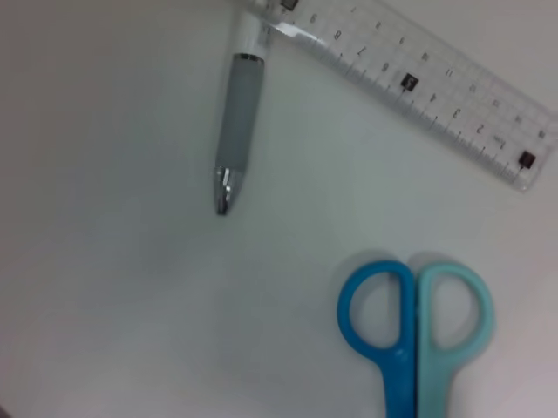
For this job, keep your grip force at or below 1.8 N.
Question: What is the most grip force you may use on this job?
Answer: The most grip force I may use is 1.8 N.

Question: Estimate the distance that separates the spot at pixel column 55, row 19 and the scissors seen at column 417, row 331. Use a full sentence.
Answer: Taking depth into account, the spot at pixel column 55, row 19 and the scissors seen at column 417, row 331 are 16.9 centimetres apart.

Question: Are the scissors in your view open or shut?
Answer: Shut

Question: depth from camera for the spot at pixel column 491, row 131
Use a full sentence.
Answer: Looking through the camera, the spot at pixel column 491, row 131 is about 18.6 centimetres away.

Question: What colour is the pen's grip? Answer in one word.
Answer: Grey

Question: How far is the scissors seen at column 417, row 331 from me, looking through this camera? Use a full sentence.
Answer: The range from the camera to the scissors seen at column 417, row 331 is 18.4 centimetres.

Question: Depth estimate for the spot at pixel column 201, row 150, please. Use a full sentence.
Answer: The distance between the camera and the spot at pixel column 201, row 150 comes out to 18.8 centimetres.

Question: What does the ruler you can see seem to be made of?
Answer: Clear plastic

